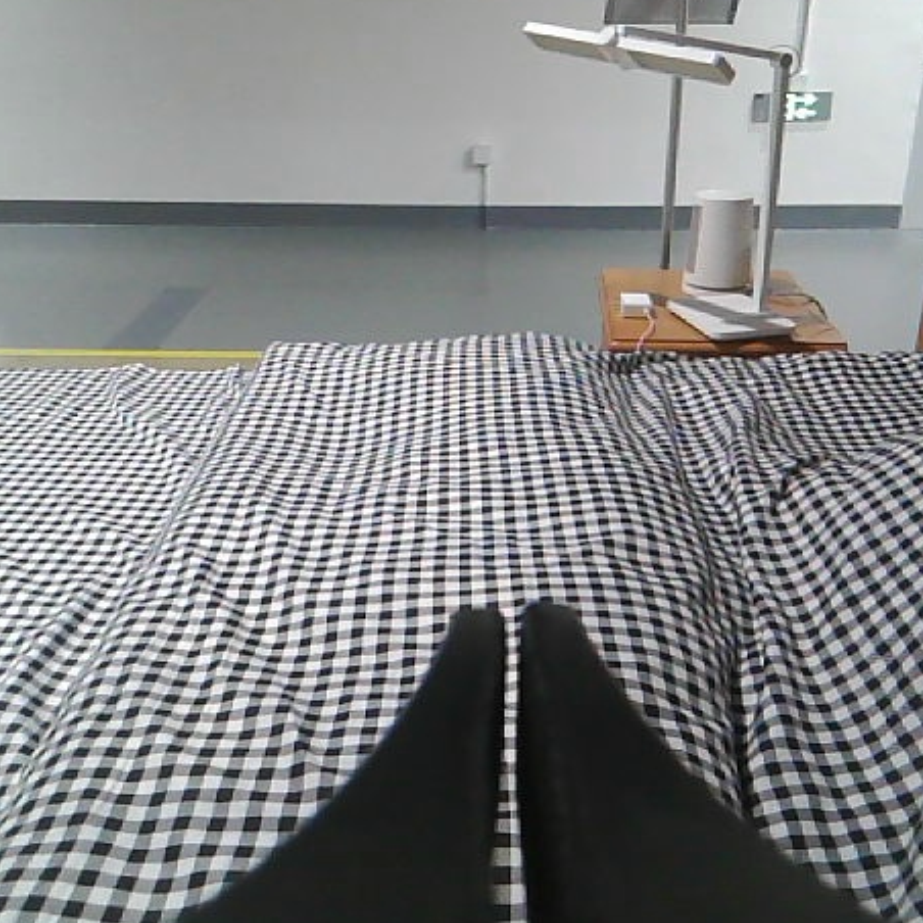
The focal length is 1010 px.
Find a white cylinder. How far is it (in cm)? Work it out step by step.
Position in the image: (721, 239)
Endpoints: (718, 291), (725, 193)
Size in pixels = √((725 - 718)² + (291 - 193)²) = 98 px
True size ≈ 18.3 cm
Depth = focal length × true size / size in pixels = 1010 × 18.3 / 98 = 188.6 cm
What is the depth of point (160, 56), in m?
4.537
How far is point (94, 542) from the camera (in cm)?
107.2
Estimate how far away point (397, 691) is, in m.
0.717
